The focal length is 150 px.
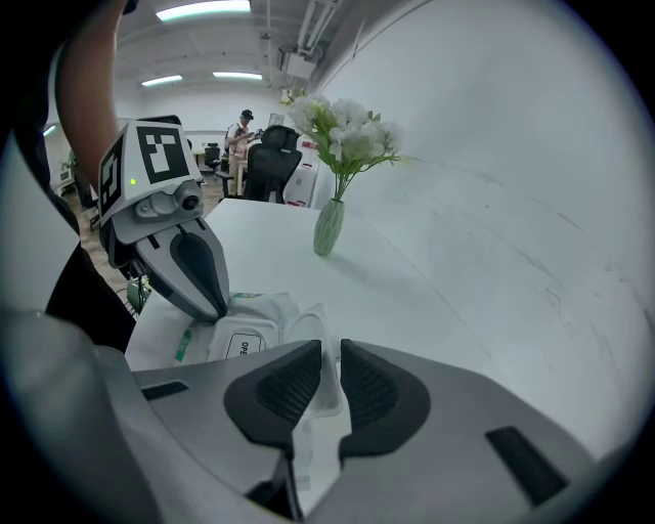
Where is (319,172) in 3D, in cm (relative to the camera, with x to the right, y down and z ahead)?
(-8.6, -105.7, 162.4)

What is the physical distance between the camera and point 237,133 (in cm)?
210.2

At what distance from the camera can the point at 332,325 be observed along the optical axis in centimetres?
23.3

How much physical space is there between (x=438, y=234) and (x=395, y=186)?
28.2 cm

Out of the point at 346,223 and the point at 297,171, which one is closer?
the point at 346,223

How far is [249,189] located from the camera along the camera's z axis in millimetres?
1204

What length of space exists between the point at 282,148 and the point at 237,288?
1.298m

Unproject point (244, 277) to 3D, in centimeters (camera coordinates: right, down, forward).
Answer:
(-15.1, 2.5, 26.0)

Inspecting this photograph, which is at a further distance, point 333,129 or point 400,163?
point 400,163

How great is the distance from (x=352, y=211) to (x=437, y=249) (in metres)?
0.558

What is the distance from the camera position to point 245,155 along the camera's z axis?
2329 mm

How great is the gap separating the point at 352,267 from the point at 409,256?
249 millimetres

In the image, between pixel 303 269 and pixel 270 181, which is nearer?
pixel 303 269

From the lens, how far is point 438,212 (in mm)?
391

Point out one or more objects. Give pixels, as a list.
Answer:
- person [243,128]

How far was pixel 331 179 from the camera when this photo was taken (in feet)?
4.356

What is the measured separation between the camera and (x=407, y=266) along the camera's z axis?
464 millimetres

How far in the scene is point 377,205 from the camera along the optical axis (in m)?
0.660
